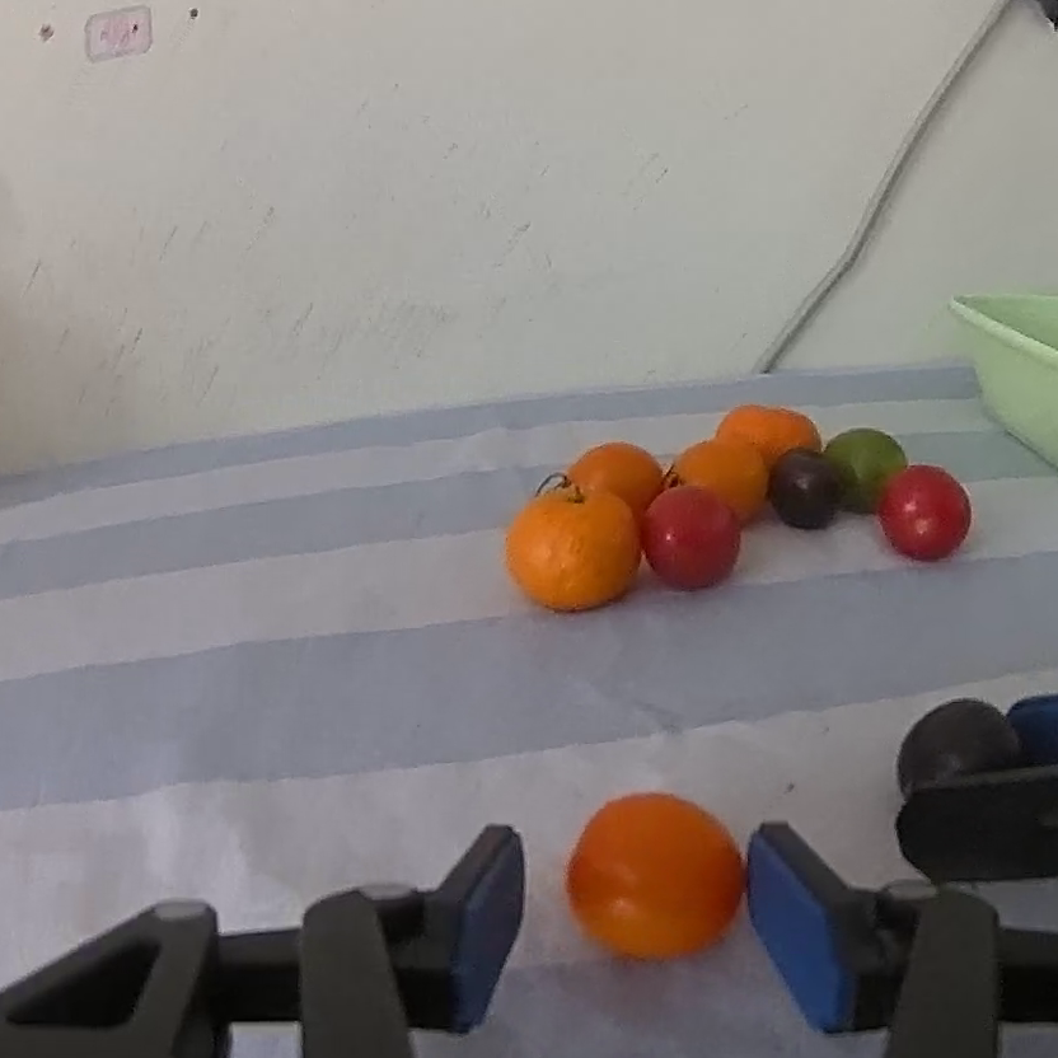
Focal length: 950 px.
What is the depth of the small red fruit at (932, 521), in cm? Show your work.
Physical span ≈ 2.9 cm
Edge pixels: (891, 480), (958, 547)
Span in the image = √((958 - 891)² + (547 - 480)²) = 95 px
Depth = focal length × physical span / span in the image = 950 × 2.9 / 95 = 29.0 cm
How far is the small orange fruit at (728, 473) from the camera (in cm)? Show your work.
Physical span ≈ 3.0 cm
Edge pixels: (686, 449), (766, 495)
Span in the image = √((766 - 686)² + (495 - 449)²) = 92 px
Depth = focal length × physical span / span in the image = 950 × 3.0 / 92 = 31.0 cm
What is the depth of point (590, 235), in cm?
45.1
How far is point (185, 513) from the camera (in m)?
0.34
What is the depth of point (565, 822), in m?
0.19
